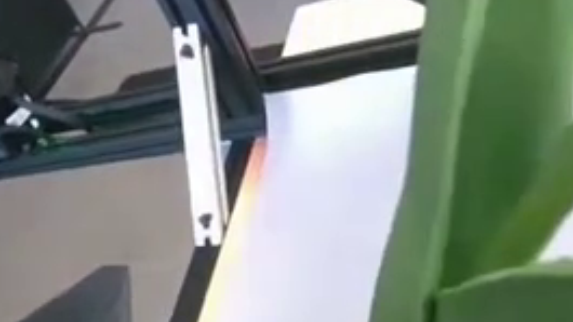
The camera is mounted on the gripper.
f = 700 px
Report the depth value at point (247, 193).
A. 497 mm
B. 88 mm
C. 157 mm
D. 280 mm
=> A.
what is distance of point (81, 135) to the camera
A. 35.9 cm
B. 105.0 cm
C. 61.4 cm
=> C.
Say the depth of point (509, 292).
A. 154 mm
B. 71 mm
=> B.
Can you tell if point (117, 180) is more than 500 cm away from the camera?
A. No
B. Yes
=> A.
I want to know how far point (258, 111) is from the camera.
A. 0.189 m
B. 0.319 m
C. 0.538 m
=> C.
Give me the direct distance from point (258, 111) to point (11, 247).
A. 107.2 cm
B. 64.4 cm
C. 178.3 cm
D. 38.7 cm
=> C.
